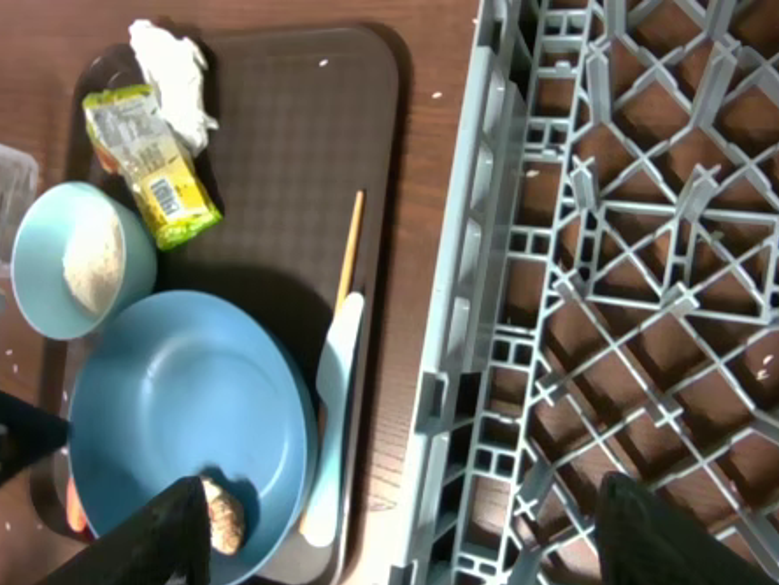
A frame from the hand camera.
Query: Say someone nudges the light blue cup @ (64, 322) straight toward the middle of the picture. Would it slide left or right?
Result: right
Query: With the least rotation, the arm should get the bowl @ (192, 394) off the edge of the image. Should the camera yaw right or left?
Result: right
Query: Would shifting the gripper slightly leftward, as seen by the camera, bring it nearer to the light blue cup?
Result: yes
